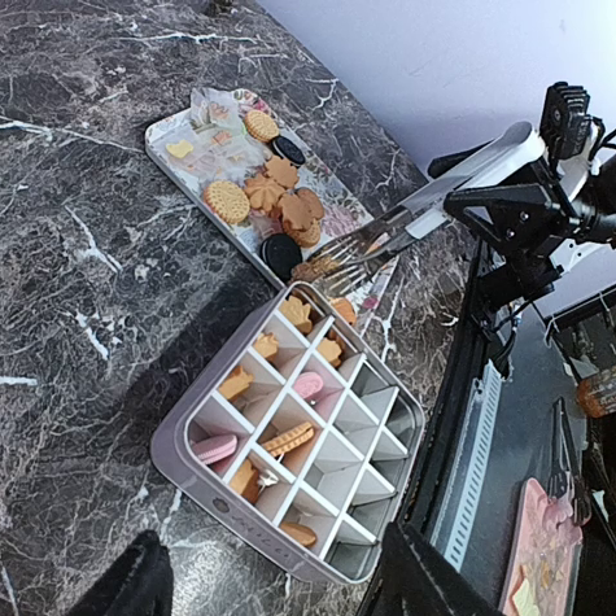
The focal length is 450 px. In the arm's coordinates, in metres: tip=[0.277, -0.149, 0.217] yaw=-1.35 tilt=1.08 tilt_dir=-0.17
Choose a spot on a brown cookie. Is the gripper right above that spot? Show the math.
Brown cookie: at (280, 169)
Where the gripper would land: (85, 538)
Gap right in the picture ~ 0.137 m
Gap up in the picture ~ 0.376 m
Picture right, in the arm's axes = (cos(yaw), sin(yaw)) = (cos(-1.35), sin(-1.35)) = (0.219, -0.976)
Picture up, in the arm's axes = (-sin(yaw), cos(yaw)) = (0.976, 0.219)
Move = gap right * picture right + gap up * picture up = 0.137 * (0.219, -0.976) + 0.376 * (0.976, 0.219) = (0.397, -0.051) m
New position = tip + move = (0.277, -0.149) + (0.397, -0.051) = (0.674, -0.200) m
Distance to move = sqrt(0.397**2 + (-0.051)**2) = 0.400 m
Lined up (within 0.02 m)? 0.400 >= 0.02, so no
